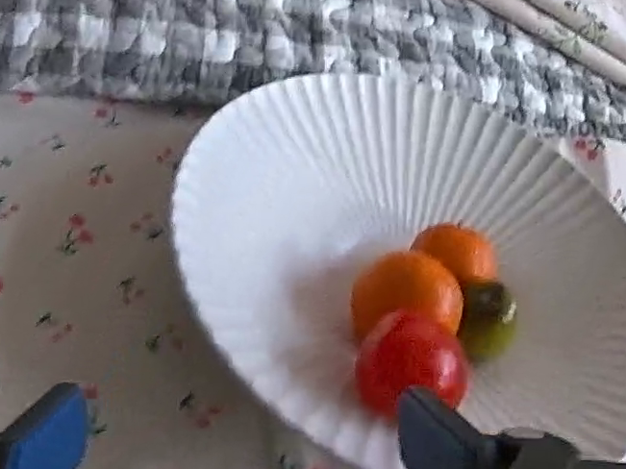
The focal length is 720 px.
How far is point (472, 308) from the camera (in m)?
0.257
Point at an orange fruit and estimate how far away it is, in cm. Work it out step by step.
Position in the image: (405, 280)
Edge pixels: (351, 297), (460, 291)
Apparent span = sqrt((460 - 351)^2 + (297 - 291)^2) = 109 px
Actual span: about 4.0 cm
Distance from the camera = focal length * actual span / apparent span = 720 * 4.0 / 109 = 26.4 cm
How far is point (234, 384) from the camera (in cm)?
24.9
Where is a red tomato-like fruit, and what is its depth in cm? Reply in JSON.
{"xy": [405, 354], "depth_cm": 21.6}
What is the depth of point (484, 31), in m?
0.388
